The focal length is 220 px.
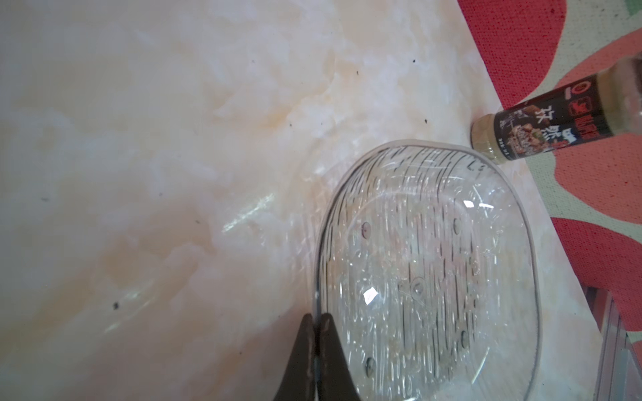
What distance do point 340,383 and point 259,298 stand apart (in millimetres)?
45

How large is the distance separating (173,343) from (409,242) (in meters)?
0.118

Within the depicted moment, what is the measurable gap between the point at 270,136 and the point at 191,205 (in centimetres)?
4.3

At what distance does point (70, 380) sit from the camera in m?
0.066

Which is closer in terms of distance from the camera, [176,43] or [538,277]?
[176,43]

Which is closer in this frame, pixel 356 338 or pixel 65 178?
pixel 65 178

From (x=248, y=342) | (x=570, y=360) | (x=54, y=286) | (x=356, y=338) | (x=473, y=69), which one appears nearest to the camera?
(x=54, y=286)

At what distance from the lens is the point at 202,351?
81mm

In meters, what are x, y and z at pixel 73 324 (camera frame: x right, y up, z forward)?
(-0.073, -0.036, 0.068)

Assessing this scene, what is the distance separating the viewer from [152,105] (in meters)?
0.084

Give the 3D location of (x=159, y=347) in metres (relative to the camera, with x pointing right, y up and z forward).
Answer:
(-0.053, -0.048, 0.076)

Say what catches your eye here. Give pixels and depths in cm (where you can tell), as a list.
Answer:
- clear glass plate (434, 260)
- spice bottle (541, 128): 14.5 cm

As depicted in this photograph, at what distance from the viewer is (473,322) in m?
0.150

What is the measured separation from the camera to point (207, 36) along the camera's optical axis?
0.096 metres

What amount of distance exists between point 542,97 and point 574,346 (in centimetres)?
24.3

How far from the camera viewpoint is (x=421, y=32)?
168 millimetres

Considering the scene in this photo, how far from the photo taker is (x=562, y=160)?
0.843 feet

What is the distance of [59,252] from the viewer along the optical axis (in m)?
0.068
